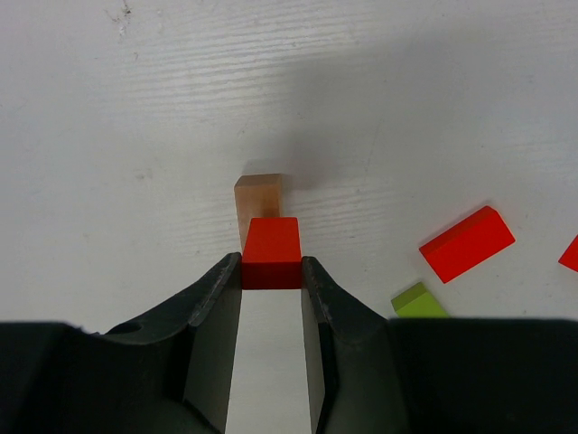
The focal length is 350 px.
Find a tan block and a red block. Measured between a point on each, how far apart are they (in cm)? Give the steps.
Tan block: at (259, 194), depth: about 19.5 cm
Red block: at (271, 246), depth: about 15.3 cm
Offset across the image: about 2.7 cm
Depth offset = 19.5 - 15.3 = 4.2 cm
Distance = sqrt(offset across the image^2 + depth offset^2) = sqrt(2.7^2 + 4.2^2) = 5.0 cm
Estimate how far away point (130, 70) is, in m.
0.196
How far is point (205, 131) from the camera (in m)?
0.207
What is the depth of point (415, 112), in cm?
19.8
